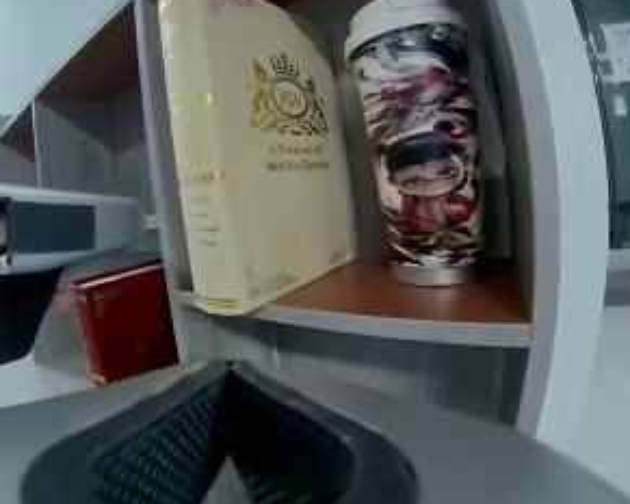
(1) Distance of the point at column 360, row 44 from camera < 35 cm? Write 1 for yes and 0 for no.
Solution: 1
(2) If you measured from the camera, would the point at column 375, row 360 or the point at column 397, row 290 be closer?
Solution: the point at column 397, row 290
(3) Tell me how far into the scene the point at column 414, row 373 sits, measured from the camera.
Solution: 33.2 cm
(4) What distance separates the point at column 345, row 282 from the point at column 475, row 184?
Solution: 11.1 cm
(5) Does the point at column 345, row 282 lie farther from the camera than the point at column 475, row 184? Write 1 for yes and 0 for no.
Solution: 1
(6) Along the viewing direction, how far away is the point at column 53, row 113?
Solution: 36.9 cm
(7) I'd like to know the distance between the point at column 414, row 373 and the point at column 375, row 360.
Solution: 4.1 cm
